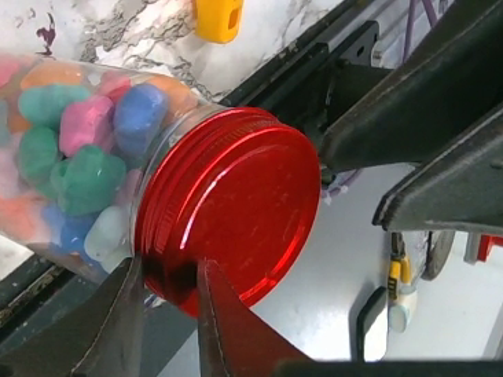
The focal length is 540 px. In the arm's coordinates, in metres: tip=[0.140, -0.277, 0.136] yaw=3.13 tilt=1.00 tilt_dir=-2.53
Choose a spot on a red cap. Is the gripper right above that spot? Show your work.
Red cap: at (231, 198)
Going straight down, the gripper lands at: (169, 270)
Offset right in the image ≈ 0.013 m
Offset up in the image ≈ 0.020 m
Image right, in the arm's axes = (cos(yaw), sin(yaw)) = (cos(3.13), sin(3.13)) = (-1.000, 0.012)
Image up, in the arm's axes = (-sin(yaw), cos(yaw)) = (-0.012, -1.000)
Move = offset right * image right + offset up * image up = 0.013 * (-1.000, 0.012) + 0.020 * (-0.012, -1.000) = (-0.013, -0.020) m
Goal = tip + move = (0.140, -0.277) + (-0.013, -0.020) = (0.127, -0.297) m
Distance to move = sqrt((-0.013)^2 + (-0.020)^2) = 0.024 m
Lined up (within 0.02 m)? 0.024 >= 0.02, so no
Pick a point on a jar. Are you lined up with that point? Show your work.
Jar: at (96, 164)
Going straight down, the gripper lands at: (169, 270)
Offset right in the image ≈ 0.000 m
Offset up in the image ≈ 0.026 m
Image right, in the arm's axes = (cos(yaw), sin(yaw)) = (cos(3.13), sin(3.13)) = (-1.000, 0.012)
Image up, in the arm's axes = (-sin(yaw), cos(yaw)) = (-0.012, -1.000)
Move = offset right * image right + offset up * image up = 0.000 * (-1.000, 0.012) + 0.026 * (-0.012, -1.000) = (0.000, -0.026) m
Goal = tip + move = (0.140, -0.277) + (0.000, -0.026) = (0.140, -0.303) m
Distance to move = sqrt(0.000^2 + (-0.026)^2) = 0.026 m
Lined up (within 0.02 m)? 0.026 >= 0.02, so no
